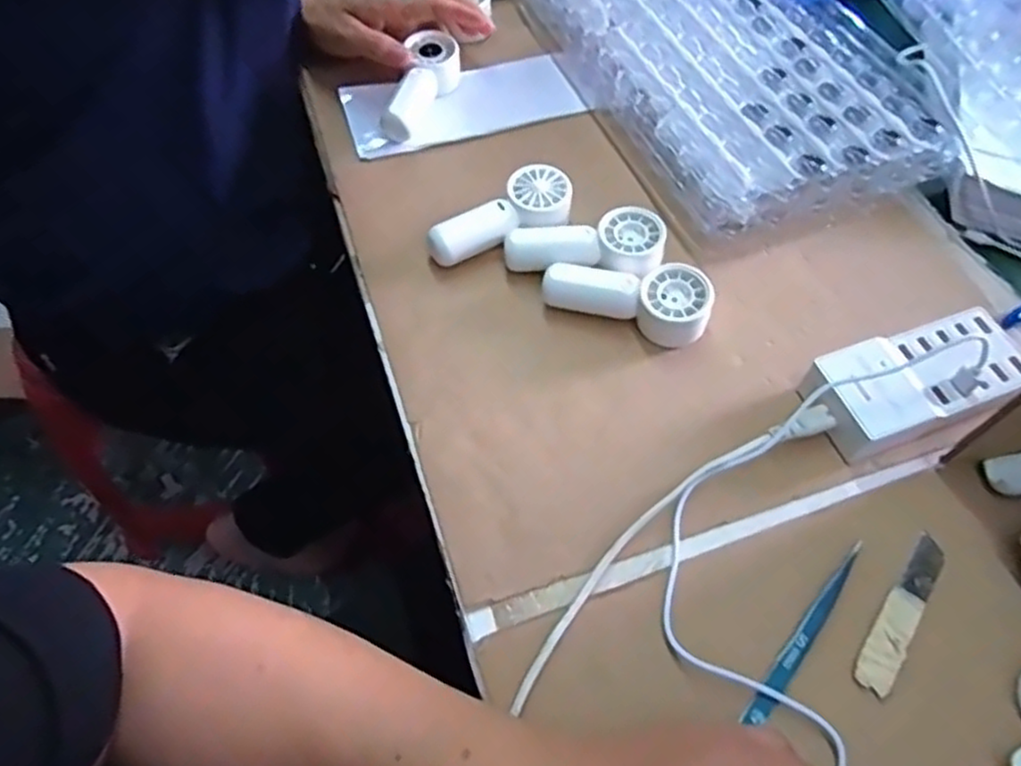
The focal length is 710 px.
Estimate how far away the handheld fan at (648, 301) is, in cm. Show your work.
Edges: (543, 300), (715, 300)
Actual size across the view: about 11.7 cm
Size in pixels = 715 - 543 = 172 px
Distance = focal length * actual size / size in pixels = 710 * 11.7 / 172 = 48.3 cm
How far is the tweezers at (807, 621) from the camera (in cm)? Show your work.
Edges: (858, 544), (751, 725)
Actual size across the view: about 11.2 cm
Size in pixels = sqrt((858 - 751)^2 + (725 - 544)^2) = 210 px
Distance = focal length * actual size / size in pixels = 710 * 11.2 / 210 = 37.9 cm
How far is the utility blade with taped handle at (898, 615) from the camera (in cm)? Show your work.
Edges: (935, 541), (867, 689)
Actual size across the view: about 8.9 cm
Size in pixels = sqrt((935 - 867)^2 + (689 - 541)^2) = 163 px
Distance = focal length * actual size / size in pixels = 710 * 8.9 / 163 = 38.8 cm
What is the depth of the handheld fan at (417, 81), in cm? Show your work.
Edges: (437, 30), (402, 142)
Actual size across the view: about 9.7 cm
Size in pixels = sqrt((437 - 402)^2 + (142 - 30)^2) = 117 px
Distance = focal length * actual size / size in pixels = 710 * 9.7 / 117 = 58.9 cm
